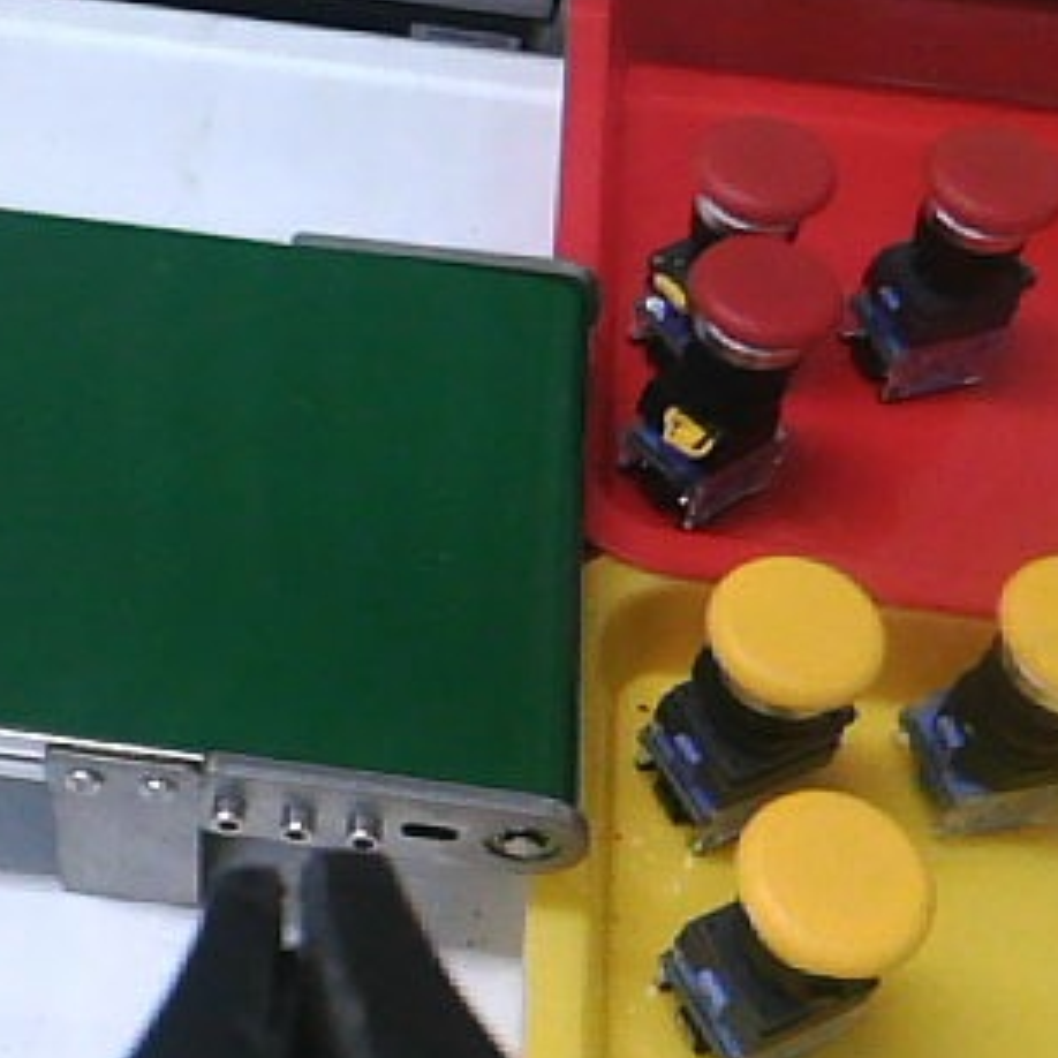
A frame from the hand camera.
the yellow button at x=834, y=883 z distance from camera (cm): 33.2
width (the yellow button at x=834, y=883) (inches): 1.5
